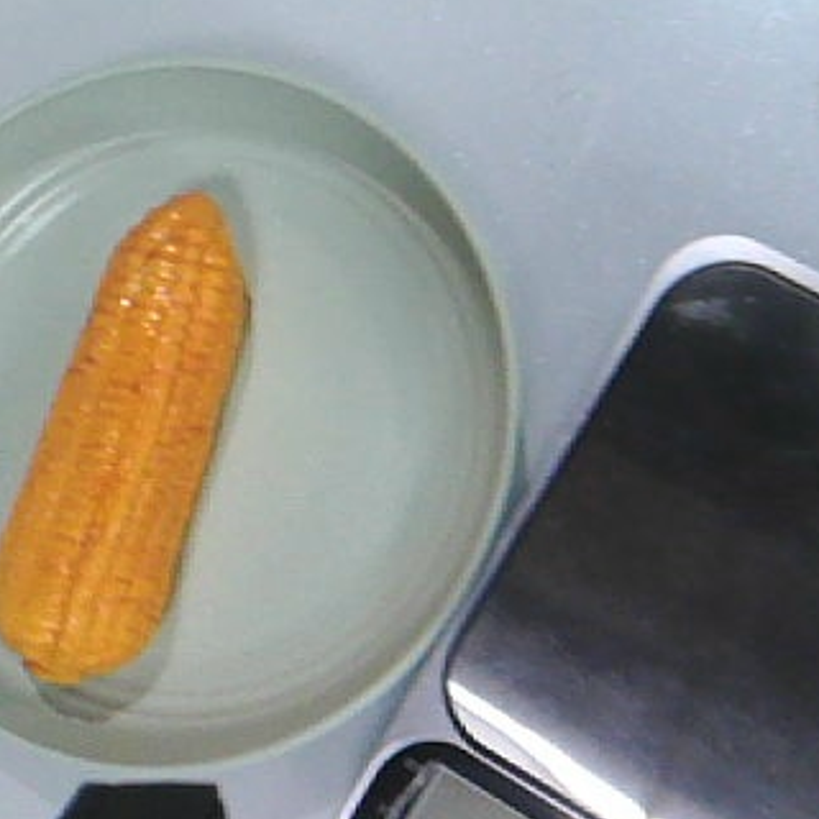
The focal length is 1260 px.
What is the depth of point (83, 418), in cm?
32.7
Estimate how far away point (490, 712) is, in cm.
31.8
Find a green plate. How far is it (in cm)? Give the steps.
Position in the image: (351, 508)
Edge pixels: (16, 734), (332, 102)
Apparent size = √((332 - 16)² + (734 - 102)²) = 707 px
True size ≈ 19.2 cm
Distance = focal length · true size / apparent size = 1260 · 19.2 / 707 = 34.2 cm
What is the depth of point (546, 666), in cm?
31.6
